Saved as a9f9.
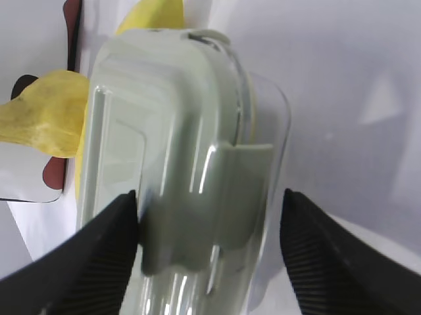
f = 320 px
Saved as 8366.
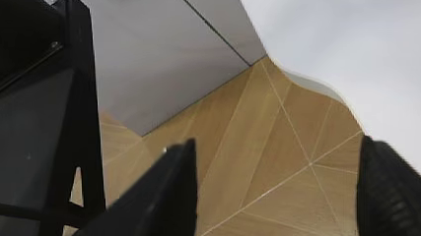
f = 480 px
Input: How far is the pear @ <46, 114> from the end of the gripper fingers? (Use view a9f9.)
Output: The separation between the fingertips and the pear @ <46, 114> measures 18.2 centimeters.
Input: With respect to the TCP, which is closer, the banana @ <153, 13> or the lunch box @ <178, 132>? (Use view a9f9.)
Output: In the comparison of the banana @ <153, 13> and the lunch box @ <178, 132>, the gripper's nearest is the lunch box.
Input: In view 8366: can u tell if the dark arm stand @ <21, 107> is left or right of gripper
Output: Aligning the TCP with the dark arm stand @ <21, 107> requires a shift to the left.
